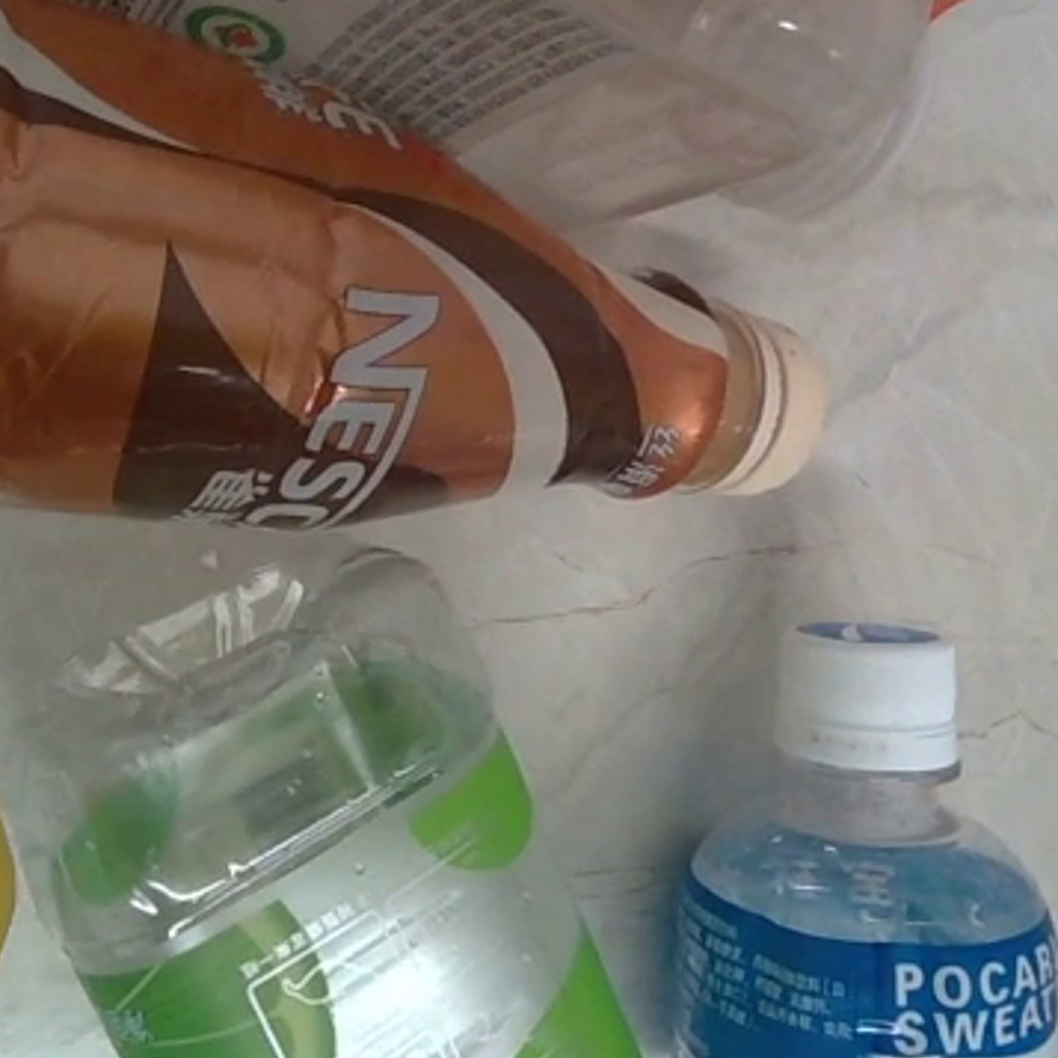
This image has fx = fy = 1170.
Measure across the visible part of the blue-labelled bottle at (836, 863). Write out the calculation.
True span: about 5.4 cm
Endpoints: (691, 863), (1017, 863)
Span in pixels = 1017 - 691 = 326 px
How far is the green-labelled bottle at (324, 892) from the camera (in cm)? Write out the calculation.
True span: about 5.3 cm
Endpoints: (86, 992), (532, 806)
Span in pixels = sqrt((532 - 86)^2 + (992 - 806)^2) = 483 px
Depth = focal length * true span / span in pixels = 1170 * 5.3 / 483 = 12.8 cm
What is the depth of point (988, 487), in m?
0.265
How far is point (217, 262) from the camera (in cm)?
11.9
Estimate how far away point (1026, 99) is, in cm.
27.3
